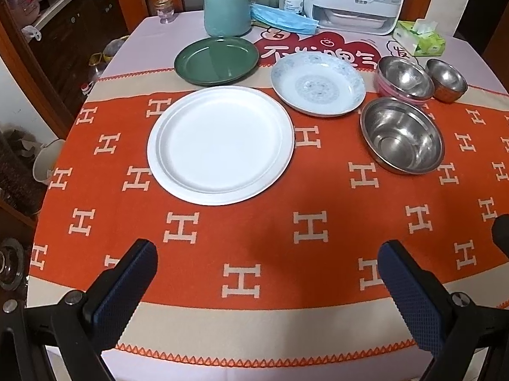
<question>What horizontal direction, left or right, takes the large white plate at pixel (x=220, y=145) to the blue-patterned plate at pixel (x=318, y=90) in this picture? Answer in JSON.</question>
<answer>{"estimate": "right"}</answer>
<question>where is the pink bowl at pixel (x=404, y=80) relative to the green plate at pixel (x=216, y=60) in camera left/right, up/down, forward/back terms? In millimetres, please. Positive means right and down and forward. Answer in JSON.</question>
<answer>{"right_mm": 381, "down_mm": 57, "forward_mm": -73}</answer>
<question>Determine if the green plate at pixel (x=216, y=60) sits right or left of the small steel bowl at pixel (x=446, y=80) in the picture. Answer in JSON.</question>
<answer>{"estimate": "left"}</answer>
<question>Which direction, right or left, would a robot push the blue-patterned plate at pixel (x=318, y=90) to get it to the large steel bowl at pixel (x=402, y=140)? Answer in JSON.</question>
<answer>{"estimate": "right"}</answer>
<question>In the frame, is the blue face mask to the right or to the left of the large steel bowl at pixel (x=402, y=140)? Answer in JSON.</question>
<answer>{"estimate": "left"}</answer>
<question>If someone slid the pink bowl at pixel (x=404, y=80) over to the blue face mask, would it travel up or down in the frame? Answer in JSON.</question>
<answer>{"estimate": "up"}</answer>
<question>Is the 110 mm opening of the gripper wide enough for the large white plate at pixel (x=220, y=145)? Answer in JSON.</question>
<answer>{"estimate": false}</answer>
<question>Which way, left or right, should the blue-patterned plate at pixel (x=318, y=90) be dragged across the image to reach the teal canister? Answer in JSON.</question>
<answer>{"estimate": "left"}</answer>
